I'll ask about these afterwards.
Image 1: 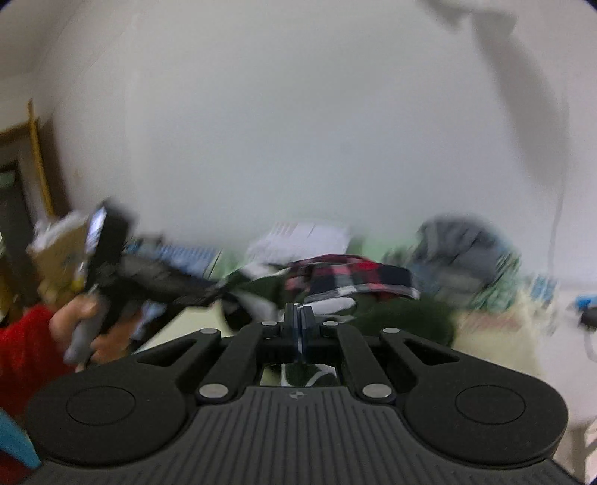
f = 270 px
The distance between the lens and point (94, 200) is 55.8 in.
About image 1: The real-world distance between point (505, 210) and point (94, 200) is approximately 80.3 in.
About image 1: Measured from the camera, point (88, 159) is 50.5 in away.
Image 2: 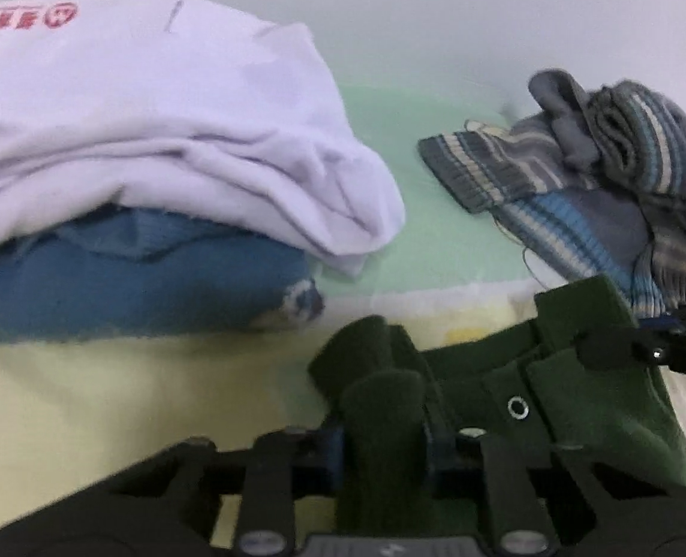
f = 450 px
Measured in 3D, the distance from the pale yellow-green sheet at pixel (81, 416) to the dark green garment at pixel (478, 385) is 6.3 in.
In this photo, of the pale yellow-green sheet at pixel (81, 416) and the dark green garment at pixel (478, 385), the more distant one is the dark green garment.
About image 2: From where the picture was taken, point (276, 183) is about 6.1 in away.
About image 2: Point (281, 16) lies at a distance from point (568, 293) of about 11.3 in.
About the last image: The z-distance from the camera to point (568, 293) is 7.2 in.
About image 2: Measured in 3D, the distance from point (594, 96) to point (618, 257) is 4.9 in.
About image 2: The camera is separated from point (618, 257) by 11.2 in.
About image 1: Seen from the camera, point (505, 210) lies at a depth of 23.6 in.
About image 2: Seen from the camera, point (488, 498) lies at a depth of 2.8 in.
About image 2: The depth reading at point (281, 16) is 12.0 in.
